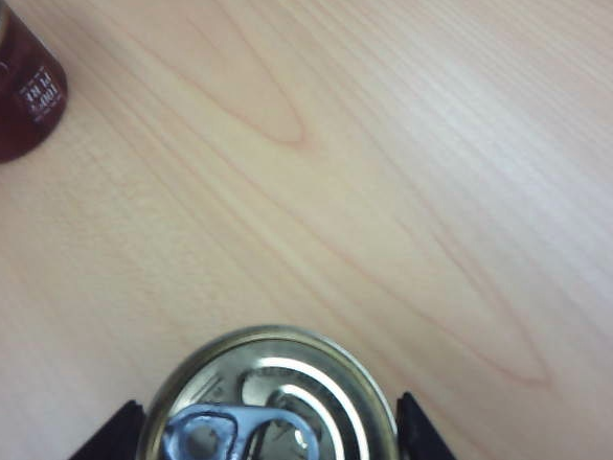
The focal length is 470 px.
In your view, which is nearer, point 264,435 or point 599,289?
point 264,435

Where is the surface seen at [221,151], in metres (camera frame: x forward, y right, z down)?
(0.173, -0.031, -0.029)

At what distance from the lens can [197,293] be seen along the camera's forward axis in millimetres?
155

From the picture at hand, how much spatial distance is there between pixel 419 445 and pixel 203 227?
10.5 cm

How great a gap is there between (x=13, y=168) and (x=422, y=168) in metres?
0.15

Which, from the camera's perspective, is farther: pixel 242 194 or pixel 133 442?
pixel 242 194

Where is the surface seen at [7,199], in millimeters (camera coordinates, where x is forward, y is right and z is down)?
(177, -109, -11)

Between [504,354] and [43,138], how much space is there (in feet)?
0.58

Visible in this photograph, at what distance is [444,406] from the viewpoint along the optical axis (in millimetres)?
135

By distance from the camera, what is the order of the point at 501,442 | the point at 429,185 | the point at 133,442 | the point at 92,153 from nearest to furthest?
the point at 133,442 < the point at 501,442 < the point at 429,185 < the point at 92,153

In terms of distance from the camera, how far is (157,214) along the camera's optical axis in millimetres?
167

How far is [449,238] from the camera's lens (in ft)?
0.50

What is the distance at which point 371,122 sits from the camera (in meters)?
0.17

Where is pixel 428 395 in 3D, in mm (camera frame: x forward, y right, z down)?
(136, 35, 48)

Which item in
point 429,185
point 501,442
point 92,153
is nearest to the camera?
point 501,442

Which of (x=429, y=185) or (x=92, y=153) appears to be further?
(x=92, y=153)

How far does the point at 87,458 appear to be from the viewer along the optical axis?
0.08m

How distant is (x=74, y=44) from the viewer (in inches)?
7.84

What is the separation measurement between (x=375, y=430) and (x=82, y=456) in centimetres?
5.4

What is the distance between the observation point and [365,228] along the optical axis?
6.13 inches

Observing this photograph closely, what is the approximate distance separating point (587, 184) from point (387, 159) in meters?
0.06

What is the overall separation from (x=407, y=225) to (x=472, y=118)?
0.05 meters

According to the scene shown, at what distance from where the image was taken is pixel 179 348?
0.492 ft
